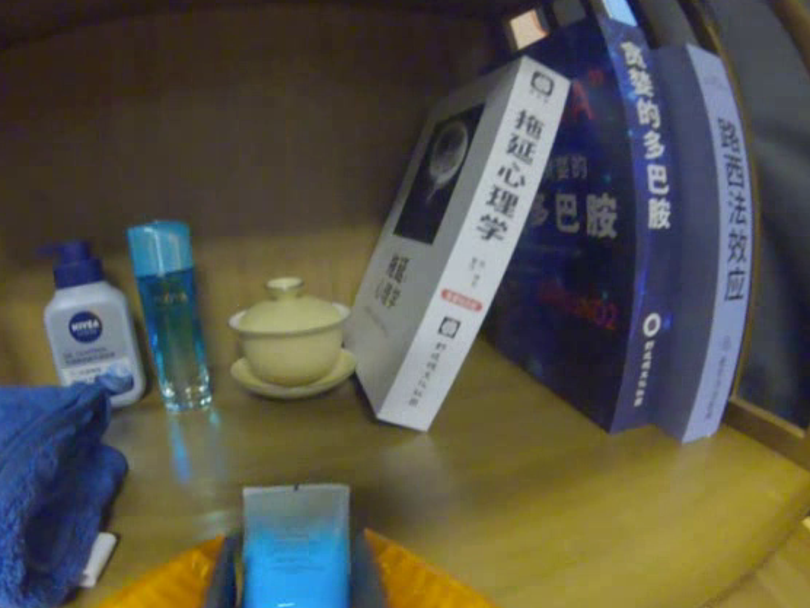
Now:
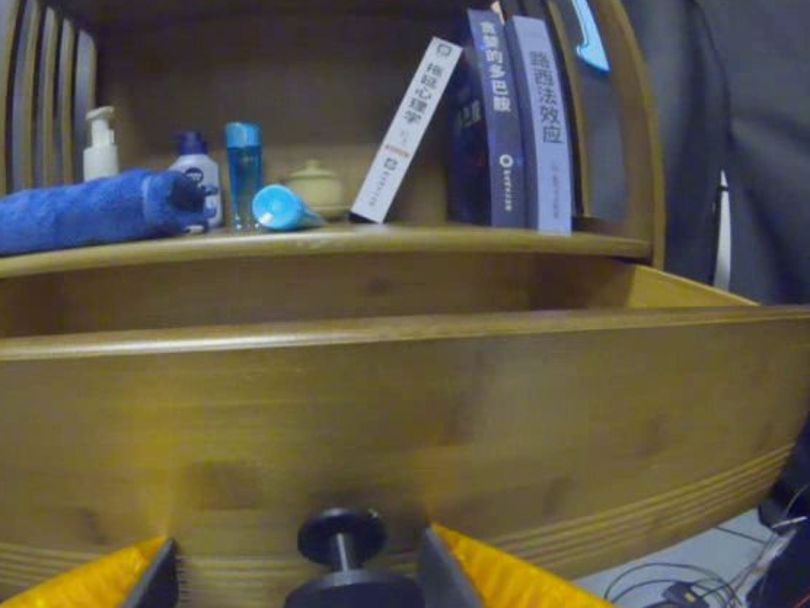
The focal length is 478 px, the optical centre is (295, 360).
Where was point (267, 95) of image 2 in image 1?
[199, 147]
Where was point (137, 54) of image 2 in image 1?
out of view
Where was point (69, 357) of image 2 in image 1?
out of view
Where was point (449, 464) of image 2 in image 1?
out of view
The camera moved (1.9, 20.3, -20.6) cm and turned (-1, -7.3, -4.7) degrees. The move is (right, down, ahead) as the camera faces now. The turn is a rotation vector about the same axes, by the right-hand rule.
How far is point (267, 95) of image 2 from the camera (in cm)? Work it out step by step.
Same point in image 1: (199, 147)
Lens distortion: too large to triangulate
Estimated depth ≈ 54.5 cm
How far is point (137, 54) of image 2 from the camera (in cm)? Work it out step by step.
Same point in image 1: out of view, so can't triangulate
Estimated depth ≈ 51.5 cm
